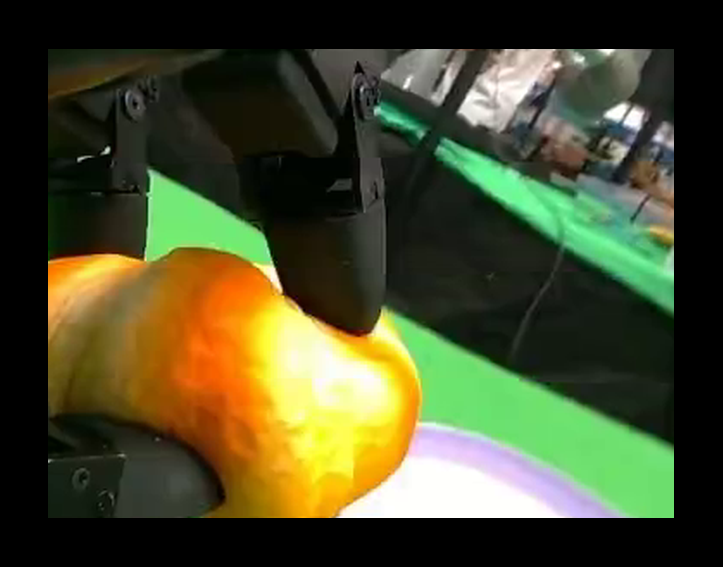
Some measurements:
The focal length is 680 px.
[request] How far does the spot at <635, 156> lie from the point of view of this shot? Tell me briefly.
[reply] About 242.5cm from the camera.
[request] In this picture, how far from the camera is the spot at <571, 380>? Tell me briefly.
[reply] Roughly 101.6cm.
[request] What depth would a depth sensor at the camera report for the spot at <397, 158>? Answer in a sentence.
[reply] It's roughly 96.7cm from the lens.
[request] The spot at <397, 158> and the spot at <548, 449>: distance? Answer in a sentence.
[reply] It comes to 58.7cm.
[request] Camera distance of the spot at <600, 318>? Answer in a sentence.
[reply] That's 98.6cm.
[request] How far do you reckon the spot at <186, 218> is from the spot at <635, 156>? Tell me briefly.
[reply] Roughly 221.3cm.
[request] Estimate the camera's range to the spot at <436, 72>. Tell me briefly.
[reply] Approximately 182.4cm.
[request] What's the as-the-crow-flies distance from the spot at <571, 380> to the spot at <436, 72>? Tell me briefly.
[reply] Straight line: 107.8cm.
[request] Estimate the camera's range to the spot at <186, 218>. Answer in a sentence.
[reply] Its depth is about 53.2cm.
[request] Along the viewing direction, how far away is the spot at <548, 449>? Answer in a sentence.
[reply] The spot at <548, 449> sits about 45.8cm away.
